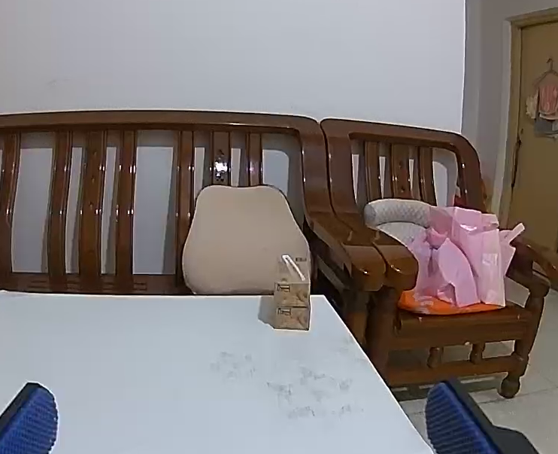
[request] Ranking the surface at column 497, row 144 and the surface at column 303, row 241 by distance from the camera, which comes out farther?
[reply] surface at column 497, row 144
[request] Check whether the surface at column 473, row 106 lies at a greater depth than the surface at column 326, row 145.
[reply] yep
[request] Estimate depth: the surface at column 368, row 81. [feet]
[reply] 5.9
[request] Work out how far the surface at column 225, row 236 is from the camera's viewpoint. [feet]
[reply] 4.8
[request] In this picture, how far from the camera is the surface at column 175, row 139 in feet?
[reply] 5.5
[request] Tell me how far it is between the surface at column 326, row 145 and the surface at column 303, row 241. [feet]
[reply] 1.3
